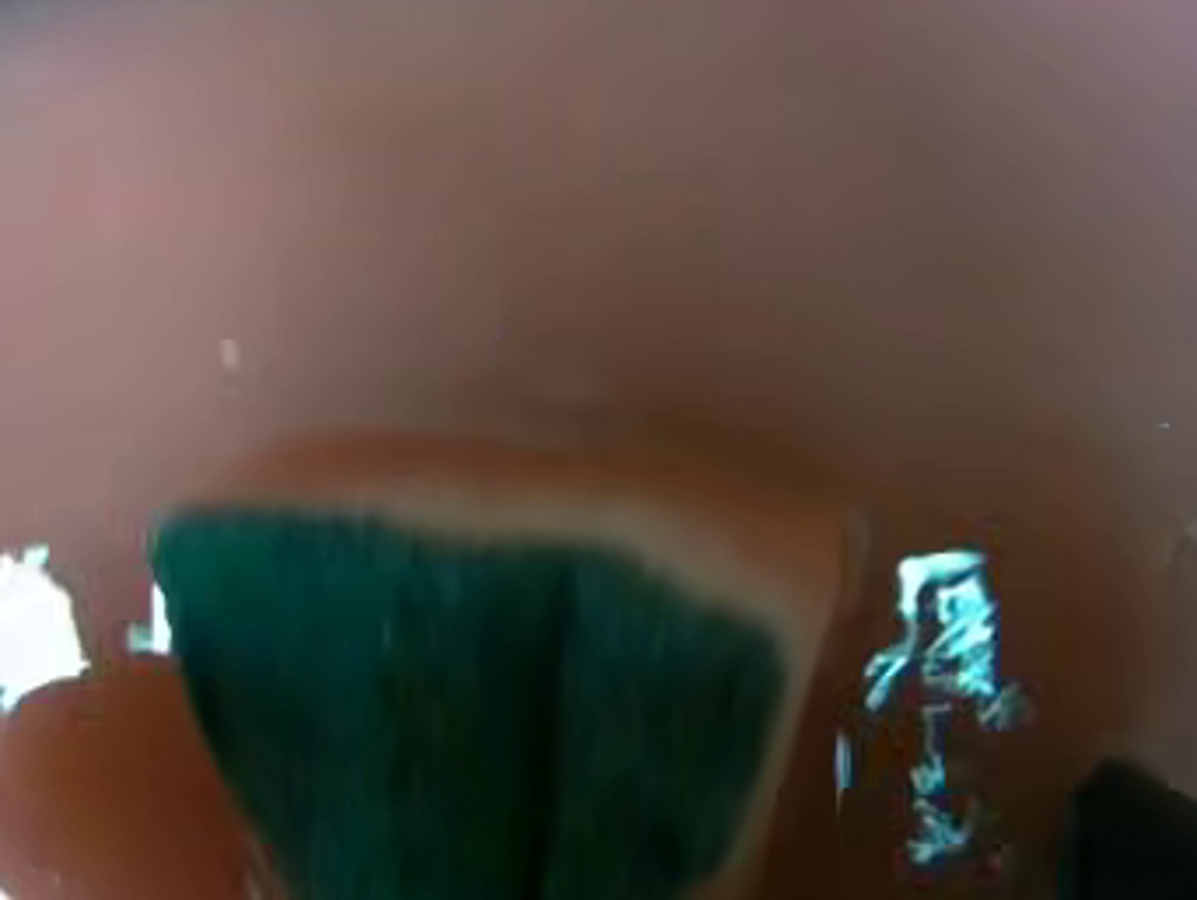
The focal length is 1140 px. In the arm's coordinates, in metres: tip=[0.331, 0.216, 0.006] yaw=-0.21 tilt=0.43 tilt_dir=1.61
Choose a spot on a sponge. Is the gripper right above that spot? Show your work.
Sponge: pixel (502, 632)
Where the gripper would land: (487, 814)
Gap right in the picture ~ 0.002 m
Gap up in the picture ~ 0.018 m
Picture right, in the arm's axes = (cos(yaw), sin(yaw)) = (cos(-0.21), sin(-0.21)) = (0.978, -0.208)
Picture up, in the arm's axes = (-sin(yaw), cos(yaw)) = (0.208, 0.978)
Move = gap right * picture right + gap up * picture up = 0.002 * (0.978, -0.208) + 0.018 * (0.208, 0.978) = (0.006, 0.017) m
New position = tip + move = (0.331, 0.216) + (0.006, 0.017) = (0.337, 0.233) m
Length of the move = sqrt(0.006**2 + 0.017**2) = 0.018 m
Lined up (within 0.02 m)? 0.018 < 0.02, so yes
